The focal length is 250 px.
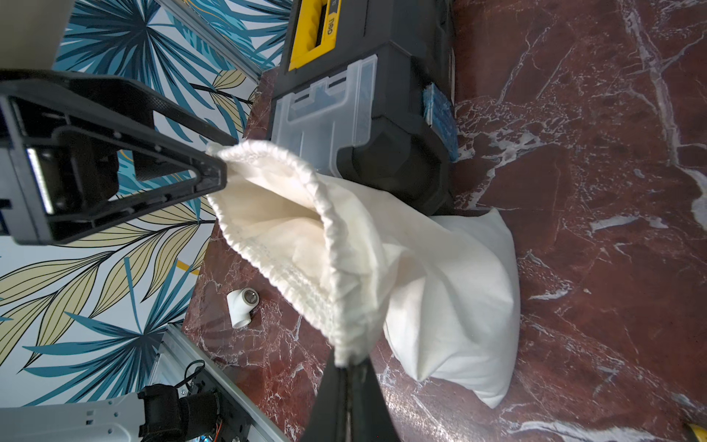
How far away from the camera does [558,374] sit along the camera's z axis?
236mm

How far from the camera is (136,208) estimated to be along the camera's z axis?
0.134m

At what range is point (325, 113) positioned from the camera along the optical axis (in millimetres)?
239

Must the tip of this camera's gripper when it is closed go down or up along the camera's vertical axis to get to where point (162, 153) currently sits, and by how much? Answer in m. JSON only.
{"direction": "up", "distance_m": 0.081}

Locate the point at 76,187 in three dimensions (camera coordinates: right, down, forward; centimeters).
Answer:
(-13.2, -1.3, 12.0)

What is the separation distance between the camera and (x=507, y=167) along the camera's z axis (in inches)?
12.07

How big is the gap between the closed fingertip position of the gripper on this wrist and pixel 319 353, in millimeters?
331

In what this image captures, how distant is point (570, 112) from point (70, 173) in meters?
0.431

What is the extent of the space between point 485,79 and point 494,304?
29.8 cm

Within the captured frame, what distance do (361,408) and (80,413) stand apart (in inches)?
17.81

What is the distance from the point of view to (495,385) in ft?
0.715

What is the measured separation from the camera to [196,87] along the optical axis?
0.677 metres

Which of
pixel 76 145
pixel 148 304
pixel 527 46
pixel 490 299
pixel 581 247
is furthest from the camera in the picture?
pixel 148 304

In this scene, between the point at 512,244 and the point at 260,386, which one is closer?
the point at 512,244

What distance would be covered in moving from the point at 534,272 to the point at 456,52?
0.320 meters

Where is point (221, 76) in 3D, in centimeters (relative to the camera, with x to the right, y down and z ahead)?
(-37.0, -38.5, 73.0)

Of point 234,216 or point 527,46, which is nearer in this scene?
point 234,216

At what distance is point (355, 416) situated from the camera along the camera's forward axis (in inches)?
2.52

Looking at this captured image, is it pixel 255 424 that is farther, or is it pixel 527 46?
pixel 255 424

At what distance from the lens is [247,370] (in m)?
0.466

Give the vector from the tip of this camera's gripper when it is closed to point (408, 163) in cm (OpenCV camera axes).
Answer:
(4.9, -9.1, 10.6)

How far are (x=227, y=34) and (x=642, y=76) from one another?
0.828 m

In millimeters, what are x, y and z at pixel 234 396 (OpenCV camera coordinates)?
(-209, 309, 459)

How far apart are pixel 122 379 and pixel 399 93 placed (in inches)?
33.96

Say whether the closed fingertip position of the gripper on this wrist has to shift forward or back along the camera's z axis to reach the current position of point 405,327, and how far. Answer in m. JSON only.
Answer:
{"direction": "forward", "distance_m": 0.079}

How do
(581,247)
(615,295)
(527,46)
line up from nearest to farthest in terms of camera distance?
(615,295) < (581,247) < (527,46)

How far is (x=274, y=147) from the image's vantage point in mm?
115
